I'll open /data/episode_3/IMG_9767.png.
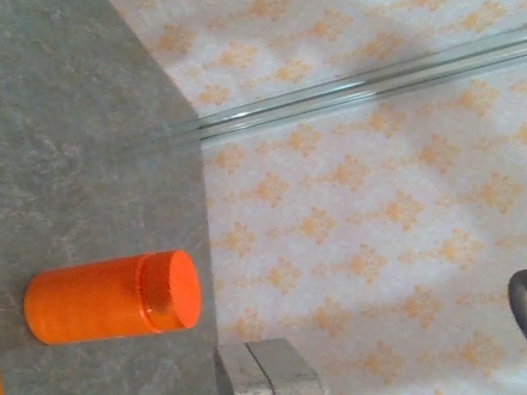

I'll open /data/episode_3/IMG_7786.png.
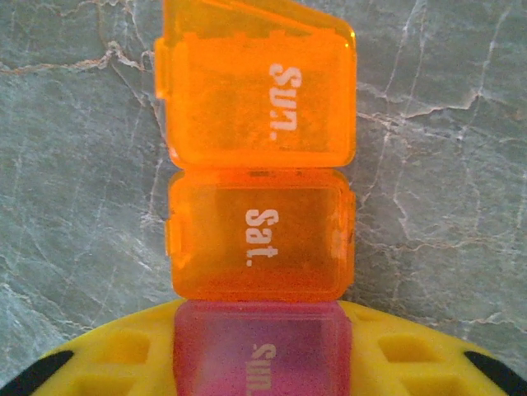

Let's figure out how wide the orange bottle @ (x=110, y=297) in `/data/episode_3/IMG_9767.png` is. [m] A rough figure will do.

Roughly 0.05m.

